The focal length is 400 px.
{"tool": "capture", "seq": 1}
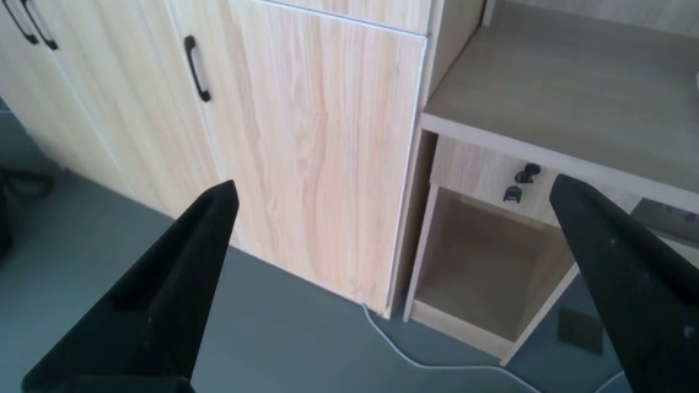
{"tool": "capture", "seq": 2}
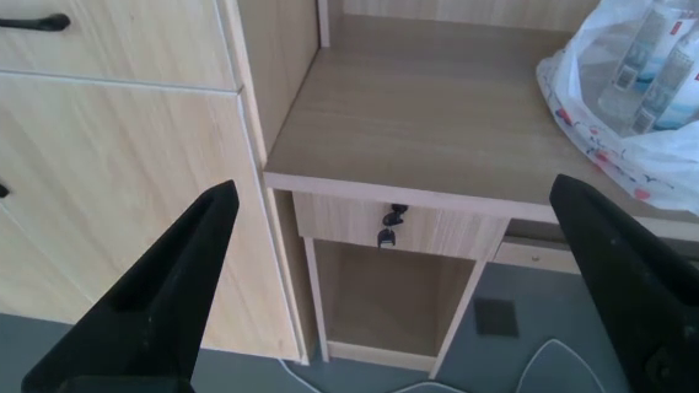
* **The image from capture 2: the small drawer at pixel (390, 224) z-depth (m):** 0.519
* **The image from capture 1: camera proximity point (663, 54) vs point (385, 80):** point (385, 80)
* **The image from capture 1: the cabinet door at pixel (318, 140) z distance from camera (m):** 0.727
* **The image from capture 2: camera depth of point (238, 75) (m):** 0.423
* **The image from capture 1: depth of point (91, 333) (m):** 0.074
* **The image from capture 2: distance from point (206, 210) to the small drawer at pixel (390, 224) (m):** 0.421
